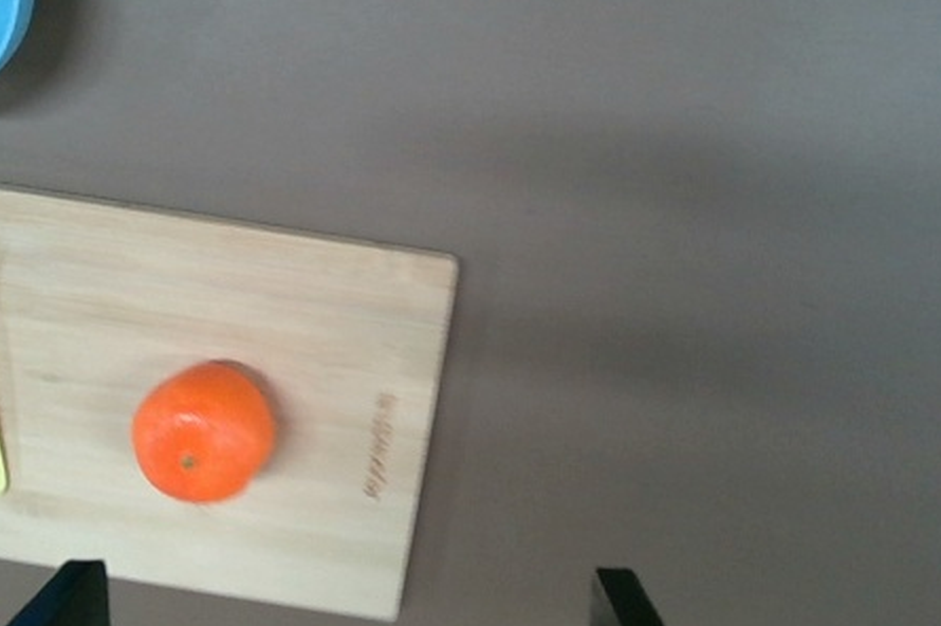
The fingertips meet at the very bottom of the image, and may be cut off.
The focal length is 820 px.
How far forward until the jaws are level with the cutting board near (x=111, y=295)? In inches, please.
Roughly 11.8 in ahead of the tips.
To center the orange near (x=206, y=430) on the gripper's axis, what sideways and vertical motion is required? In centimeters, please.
The sideways and vertical offset from the gripper's axis to the orange near (x=206, y=430) is 9.1 cm to the left and 2.6 cm down.
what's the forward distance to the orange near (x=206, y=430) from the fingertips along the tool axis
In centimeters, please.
Close to 25.8 cm.
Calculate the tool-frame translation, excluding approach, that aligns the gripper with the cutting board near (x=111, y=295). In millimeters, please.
Move the gripper 154 mm to the left and 40 mm up.
